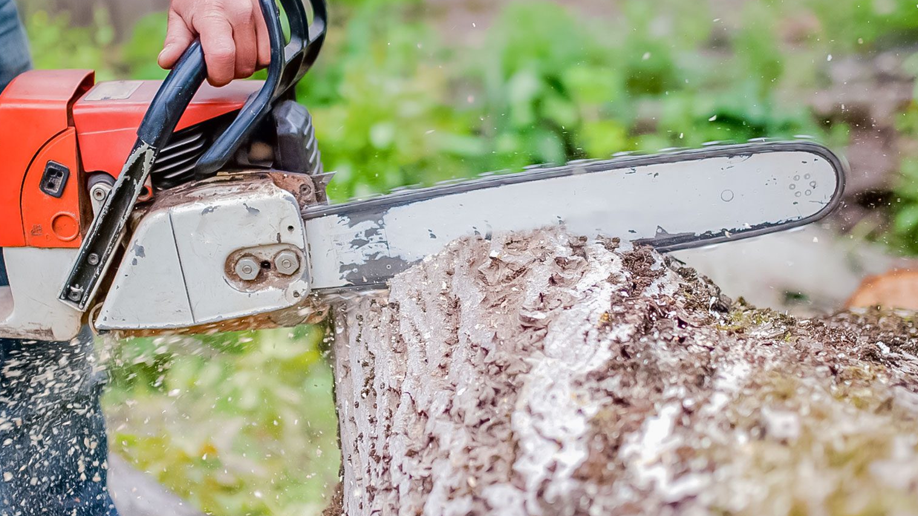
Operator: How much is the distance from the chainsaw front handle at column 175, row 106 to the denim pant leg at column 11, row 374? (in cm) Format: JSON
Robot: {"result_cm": 38.6}
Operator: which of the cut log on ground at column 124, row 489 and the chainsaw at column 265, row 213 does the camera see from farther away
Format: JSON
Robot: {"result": "cut log on ground"}
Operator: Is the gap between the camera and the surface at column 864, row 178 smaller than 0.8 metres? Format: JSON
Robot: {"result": false}
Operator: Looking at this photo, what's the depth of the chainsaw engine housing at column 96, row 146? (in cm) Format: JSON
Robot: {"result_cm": 86.9}
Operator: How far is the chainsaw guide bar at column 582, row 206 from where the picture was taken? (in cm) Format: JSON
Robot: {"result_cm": 84.2}
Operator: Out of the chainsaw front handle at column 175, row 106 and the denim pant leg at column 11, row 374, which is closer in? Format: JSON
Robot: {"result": "chainsaw front handle"}
